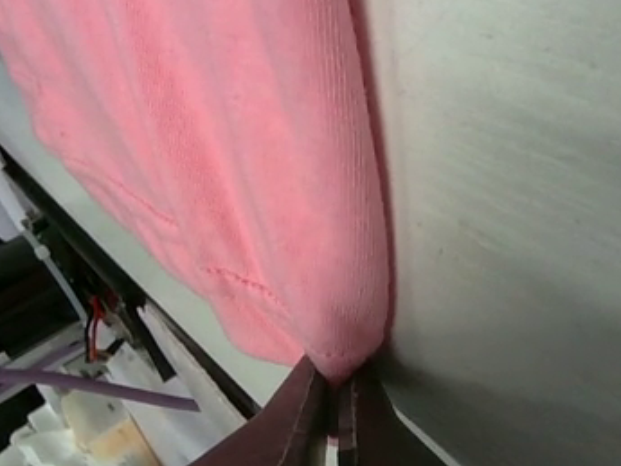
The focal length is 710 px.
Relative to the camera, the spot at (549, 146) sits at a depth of 7.2 centimeters.
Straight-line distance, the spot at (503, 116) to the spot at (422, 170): 1.9 centimeters.
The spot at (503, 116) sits 7.5 centimeters from the camera.
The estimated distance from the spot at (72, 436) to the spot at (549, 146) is 93.5 centimeters.
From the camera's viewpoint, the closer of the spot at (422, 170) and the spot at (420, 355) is the spot at (422, 170).
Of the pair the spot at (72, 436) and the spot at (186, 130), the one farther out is the spot at (72, 436).
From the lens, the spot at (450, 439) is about 13.1 centimeters away.
